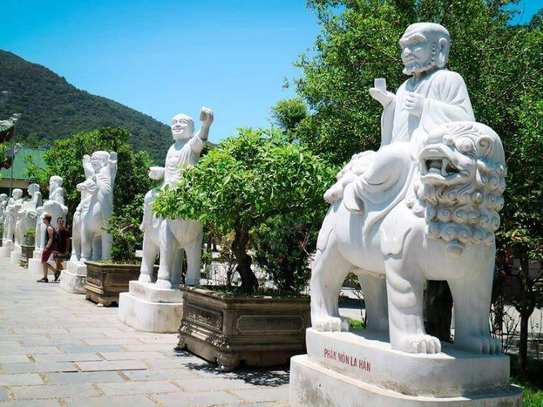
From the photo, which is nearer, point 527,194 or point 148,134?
point 527,194

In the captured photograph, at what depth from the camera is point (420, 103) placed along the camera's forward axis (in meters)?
4.03

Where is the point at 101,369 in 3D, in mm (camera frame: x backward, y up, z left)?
(-5807, -1675, 1710)

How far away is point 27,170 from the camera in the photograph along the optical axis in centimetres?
2452

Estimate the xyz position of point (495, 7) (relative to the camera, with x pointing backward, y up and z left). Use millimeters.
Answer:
(-7588, 2576, -2943)

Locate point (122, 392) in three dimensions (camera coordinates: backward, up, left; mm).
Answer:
(-5038, -1651, 1301)

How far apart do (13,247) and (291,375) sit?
2352 cm

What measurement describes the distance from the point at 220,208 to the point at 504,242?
2943mm

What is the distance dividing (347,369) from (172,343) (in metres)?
3.82

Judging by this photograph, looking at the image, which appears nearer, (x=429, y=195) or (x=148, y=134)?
(x=429, y=195)

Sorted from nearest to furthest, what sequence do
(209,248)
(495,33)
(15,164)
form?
(495,33) < (209,248) < (15,164)

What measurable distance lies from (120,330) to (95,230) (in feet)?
14.2

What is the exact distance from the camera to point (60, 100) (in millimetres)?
76916

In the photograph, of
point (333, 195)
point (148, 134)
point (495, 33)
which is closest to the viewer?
point (333, 195)

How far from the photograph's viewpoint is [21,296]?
11715 mm

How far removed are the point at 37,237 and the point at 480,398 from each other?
17.2 m

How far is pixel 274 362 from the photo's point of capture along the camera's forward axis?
6098 millimetres

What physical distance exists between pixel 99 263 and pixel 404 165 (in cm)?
802

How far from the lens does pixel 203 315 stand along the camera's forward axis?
646cm

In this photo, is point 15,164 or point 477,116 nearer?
point 477,116

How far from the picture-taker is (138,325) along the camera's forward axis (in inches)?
318

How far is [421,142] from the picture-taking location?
3895 mm

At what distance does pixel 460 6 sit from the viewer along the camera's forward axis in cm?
638
